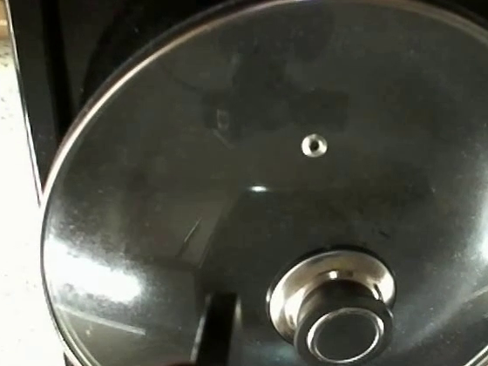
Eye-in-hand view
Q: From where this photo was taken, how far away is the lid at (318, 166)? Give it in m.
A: 0.270 m or so.
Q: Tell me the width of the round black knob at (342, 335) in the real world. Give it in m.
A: Something like 0.042 m.
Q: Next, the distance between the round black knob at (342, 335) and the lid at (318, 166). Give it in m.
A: Estimated: 0.074 m.
